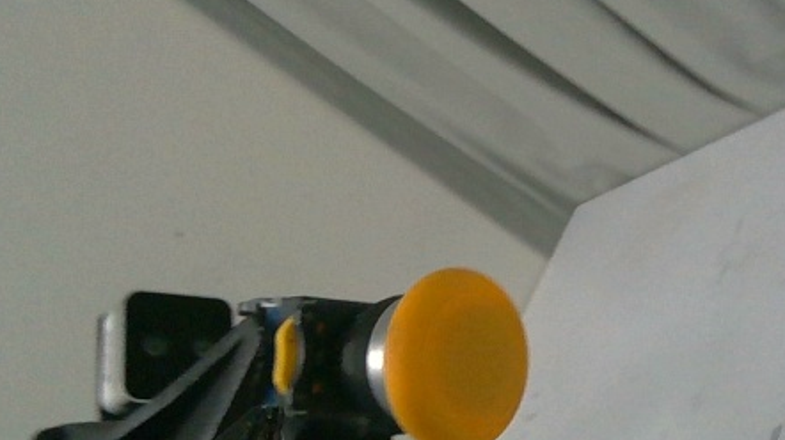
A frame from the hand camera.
Does the cap at x=462, y=359 lie on the left-hand or right-hand side of the gripper? Tell me briefly. -> That's left.
What forward advance puts the fingertips level with the cap at x=462, y=359? Round it. Tell me briefly. -> Still 0.04 metres.
